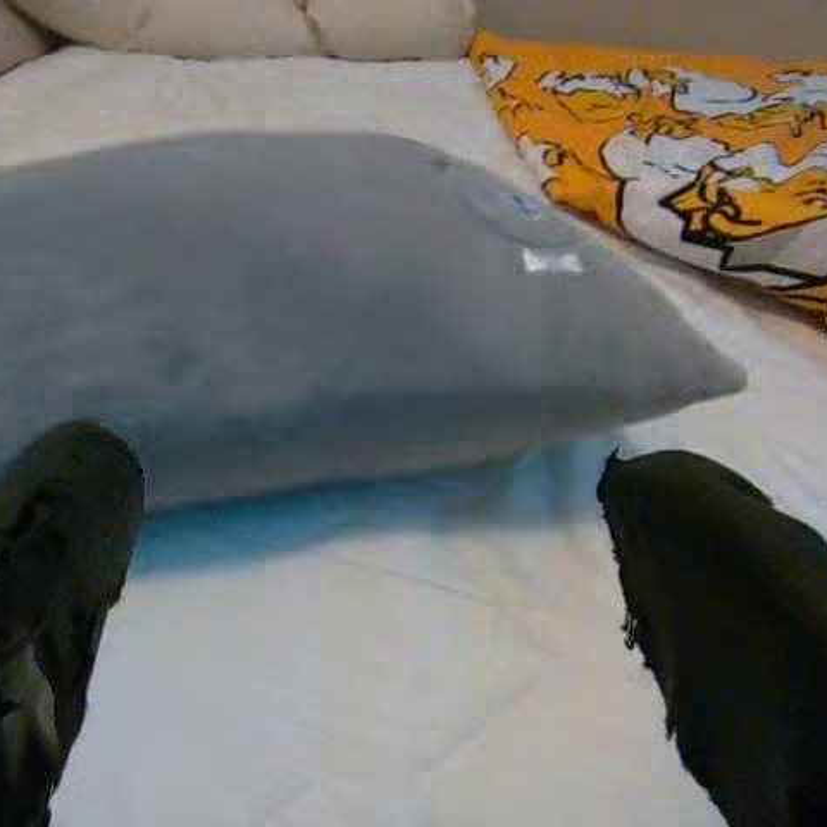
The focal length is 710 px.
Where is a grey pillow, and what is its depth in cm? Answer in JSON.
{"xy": [288, 310], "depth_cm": 26.8}
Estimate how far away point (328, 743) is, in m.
0.272
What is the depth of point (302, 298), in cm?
27.0
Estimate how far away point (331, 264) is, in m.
0.273
